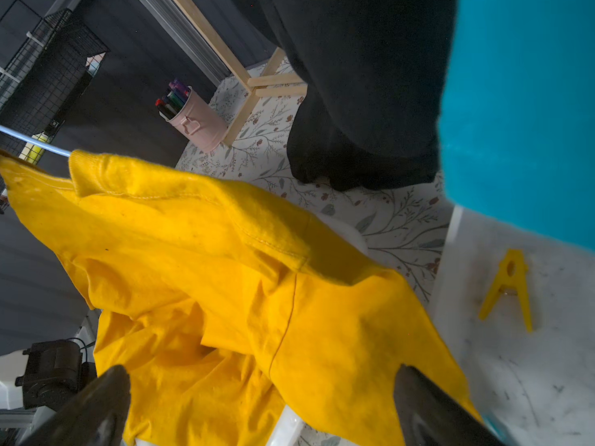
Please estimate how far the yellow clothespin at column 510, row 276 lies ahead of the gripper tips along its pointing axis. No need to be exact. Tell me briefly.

Roughly 4 in ahead of the tips.

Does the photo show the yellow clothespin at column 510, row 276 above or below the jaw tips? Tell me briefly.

The yellow clothespin at column 510, row 276 appears above the jaw tips in the photo.

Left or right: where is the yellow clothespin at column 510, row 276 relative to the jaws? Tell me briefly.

Easy: right.

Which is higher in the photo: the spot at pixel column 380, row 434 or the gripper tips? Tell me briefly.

The gripper tips are higher in the photo.

